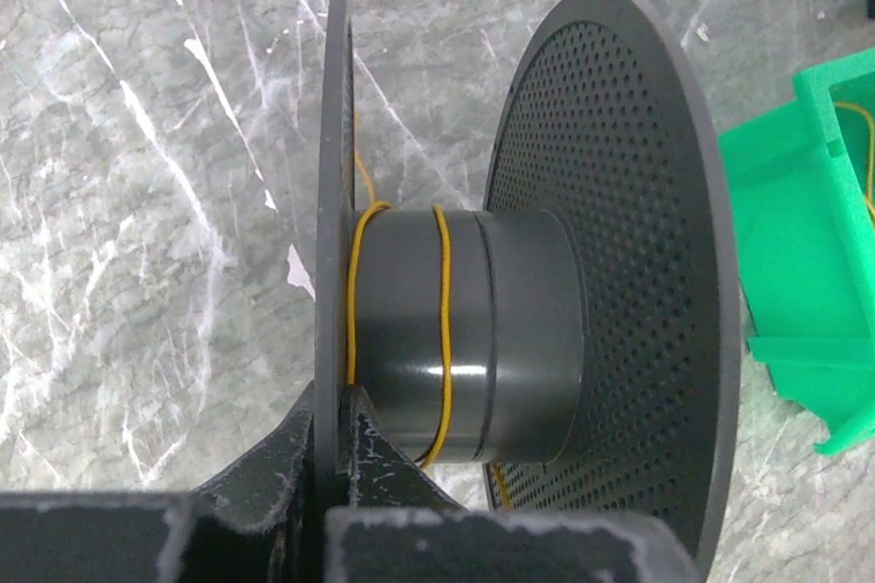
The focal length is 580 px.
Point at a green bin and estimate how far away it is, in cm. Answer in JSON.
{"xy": [817, 229], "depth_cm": 25.7}
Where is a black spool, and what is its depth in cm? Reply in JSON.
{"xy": [549, 309], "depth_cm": 15.5}
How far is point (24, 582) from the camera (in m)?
0.031
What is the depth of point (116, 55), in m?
0.278
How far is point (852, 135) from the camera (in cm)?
32.0
